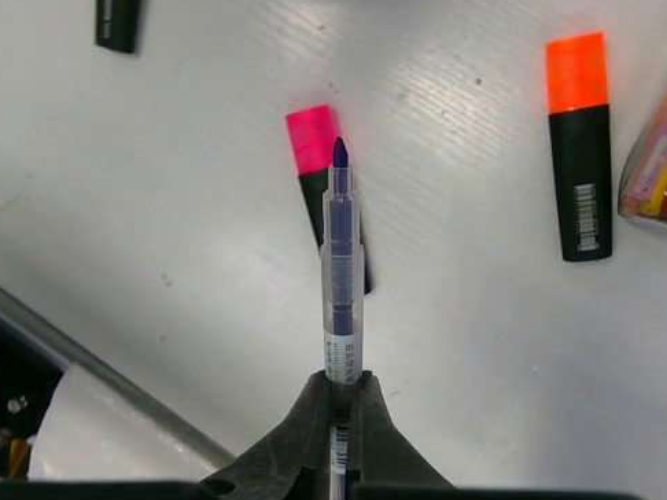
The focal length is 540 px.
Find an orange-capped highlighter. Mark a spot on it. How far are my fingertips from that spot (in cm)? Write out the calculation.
Where the fingertips would meet: pixel (344, 386), depth ≈ 14.9 cm
Orange-capped highlighter: pixel (575, 59), depth ≈ 24.5 cm
Ahead = object depth - fingertip depth = 24.5 - 14.9 = 9.6 cm
Right of the fingertips ≈ 10.2 cm
Down from the fingertips ≈ -13.7 cm
Distance = √(ahead² + right² + down²) = √(9.6² + 10.2² + (-13.7)²) = 19.6 cm
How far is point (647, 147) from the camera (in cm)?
23.3
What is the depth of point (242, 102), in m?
0.305
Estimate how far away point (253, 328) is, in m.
0.342
